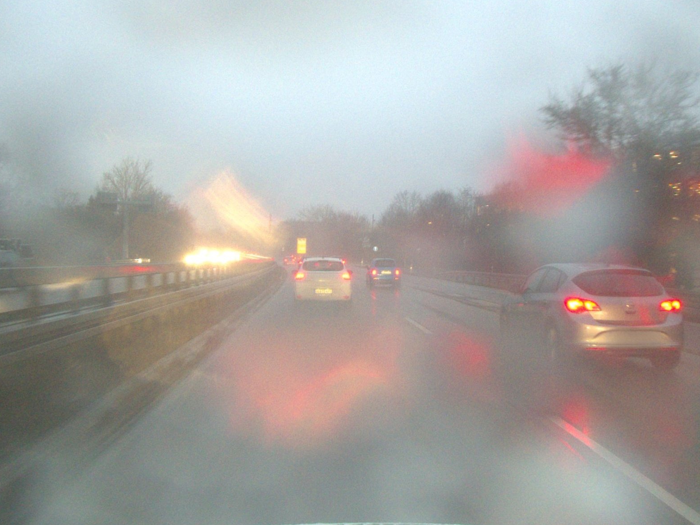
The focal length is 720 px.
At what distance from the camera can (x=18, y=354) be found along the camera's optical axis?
20.7ft

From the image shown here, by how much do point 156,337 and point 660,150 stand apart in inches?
975

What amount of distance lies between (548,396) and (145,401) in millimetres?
4726

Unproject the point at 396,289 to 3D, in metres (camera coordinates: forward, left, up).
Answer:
(36.54, -2.37, -1.32)

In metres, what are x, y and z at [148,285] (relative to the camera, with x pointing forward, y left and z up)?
(13.30, 3.71, -0.41)

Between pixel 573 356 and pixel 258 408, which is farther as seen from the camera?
pixel 573 356

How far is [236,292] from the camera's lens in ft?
90.8

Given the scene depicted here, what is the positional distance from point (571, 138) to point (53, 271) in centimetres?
2634

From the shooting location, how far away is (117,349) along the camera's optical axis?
1070 cm

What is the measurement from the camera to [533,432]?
655 centimetres

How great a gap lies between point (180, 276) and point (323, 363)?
5619mm

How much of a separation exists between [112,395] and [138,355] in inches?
108

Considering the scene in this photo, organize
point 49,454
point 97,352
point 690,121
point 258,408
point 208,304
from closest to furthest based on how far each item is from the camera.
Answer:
point 49,454
point 258,408
point 97,352
point 208,304
point 690,121

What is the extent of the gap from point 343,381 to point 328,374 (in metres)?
0.46

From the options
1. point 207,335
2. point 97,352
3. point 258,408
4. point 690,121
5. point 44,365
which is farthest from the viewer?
point 690,121

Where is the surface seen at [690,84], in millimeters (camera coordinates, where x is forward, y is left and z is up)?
(28547, -13428, 6680)

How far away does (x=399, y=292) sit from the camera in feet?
120

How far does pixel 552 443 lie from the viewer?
243 inches

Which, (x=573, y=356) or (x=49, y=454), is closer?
(x=49, y=454)

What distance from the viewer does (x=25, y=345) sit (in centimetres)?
656

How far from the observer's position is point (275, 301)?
2012cm

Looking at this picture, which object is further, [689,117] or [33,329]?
[689,117]

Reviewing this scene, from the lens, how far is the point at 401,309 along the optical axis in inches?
1428
